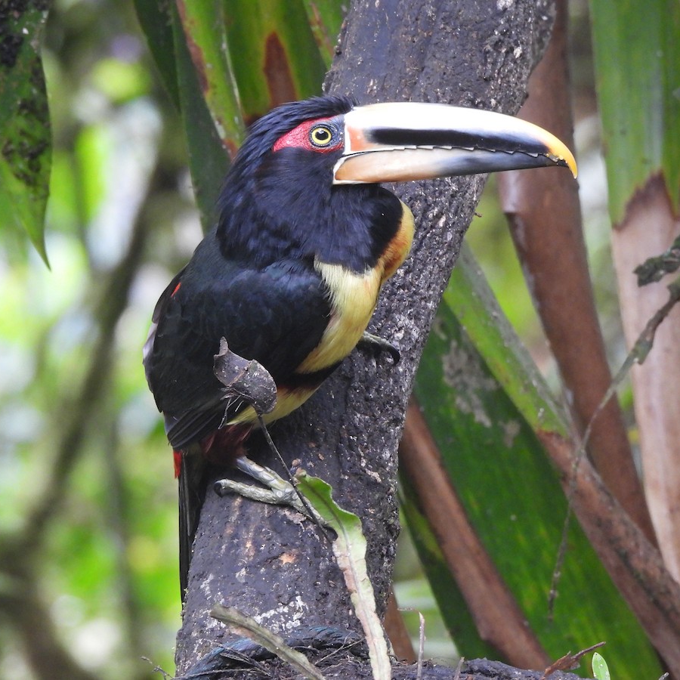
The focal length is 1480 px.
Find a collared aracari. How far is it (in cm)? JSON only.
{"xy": [303, 260], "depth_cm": 68.7}
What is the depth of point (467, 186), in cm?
70.9
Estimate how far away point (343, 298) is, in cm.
66.7
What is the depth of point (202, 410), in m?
0.708
